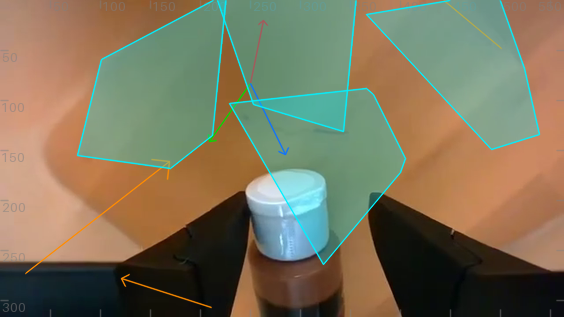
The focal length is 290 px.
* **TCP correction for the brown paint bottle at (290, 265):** left 0.8 cm / down 0.9 cm
